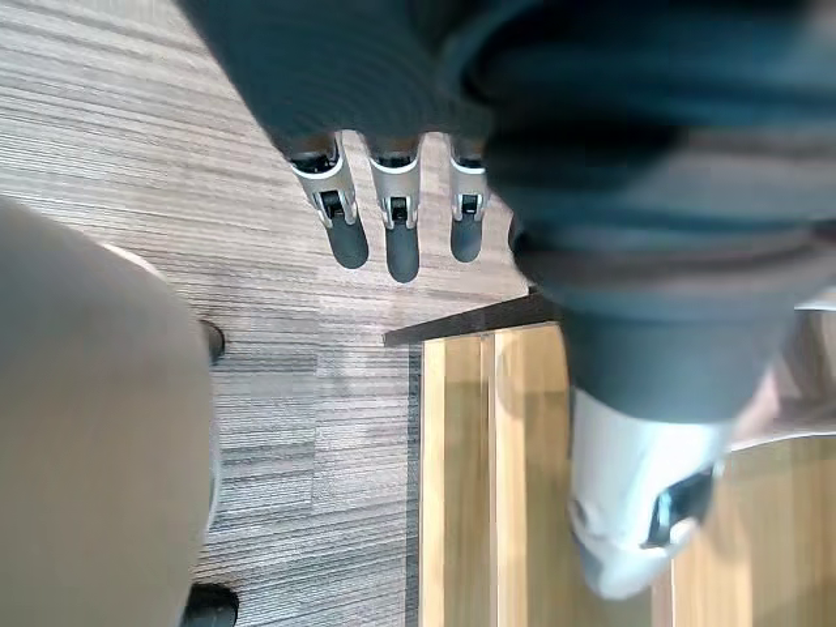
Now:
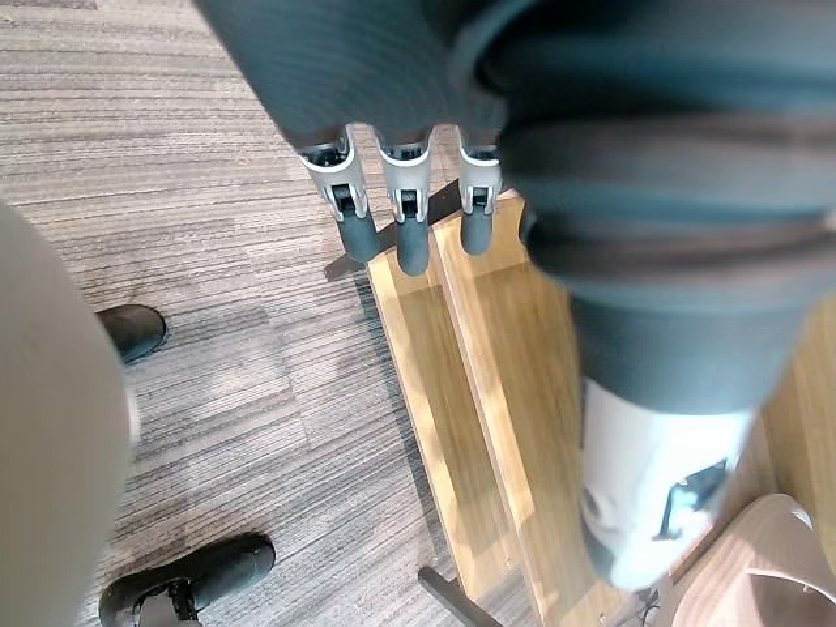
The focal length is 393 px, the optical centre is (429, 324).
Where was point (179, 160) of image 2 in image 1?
[291, 208]
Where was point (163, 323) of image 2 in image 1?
[223, 346]
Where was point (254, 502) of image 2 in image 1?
[236, 553]
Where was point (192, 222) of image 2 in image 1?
[282, 263]
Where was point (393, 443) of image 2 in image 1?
[396, 537]
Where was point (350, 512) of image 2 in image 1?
[328, 601]
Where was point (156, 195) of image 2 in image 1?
[260, 233]
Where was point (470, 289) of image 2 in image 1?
[518, 402]
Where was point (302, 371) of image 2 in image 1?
[330, 429]
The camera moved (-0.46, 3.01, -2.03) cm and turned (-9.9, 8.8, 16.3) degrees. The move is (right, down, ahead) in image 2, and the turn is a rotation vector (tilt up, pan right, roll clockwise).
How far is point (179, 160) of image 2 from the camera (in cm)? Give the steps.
In image 1: (291, 208)
Lens distortion: small
With the camera's turn undone = (291, 208) rotated by (9.9, -8.8, -16.3) degrees = (165, 178)
Disparity in y = 178 − 160 = 18 px
Pixels from centre = 178 − 324 = -146 px
Depth = (focal length × move down − pixels from centre × move ahead) ÷ disparity = (393 × 3.01 − (-146) × (-2.03)) ÷ 18 = (1182.93 − 296.38) ÷ 18 = 886.55 ÷ 18 = 49.3 cm
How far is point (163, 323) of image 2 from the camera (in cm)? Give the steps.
In image 1: (223, 346)
Lens distortion: small
With the camera's turn undone = (223, 346) rotated by (9.9, -8.8, -16.3) degrees = (148, 349)
Disparity in y = 349 − 323 = 26 px
Pixels from centre = 349 − 324 = 25 px
Depth = (focal length × move down − pixels from centre × move ahead) ÷ disparity = (393 × 3.01 − 25 × (-2.03)) ÷ 26 = (1182.93 − (-50.75)) ÷ 26 = 1233.68 ÷ 26 = 47.4 cm
